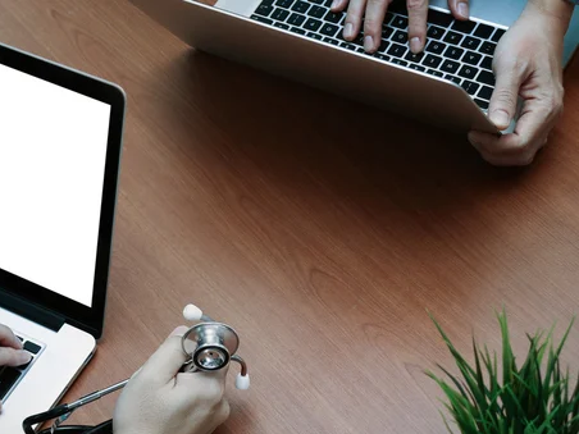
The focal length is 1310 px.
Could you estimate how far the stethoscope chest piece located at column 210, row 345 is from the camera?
It's about 109.0 centimetres away.
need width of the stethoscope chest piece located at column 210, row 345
My estimate is 4.8 centimetres.
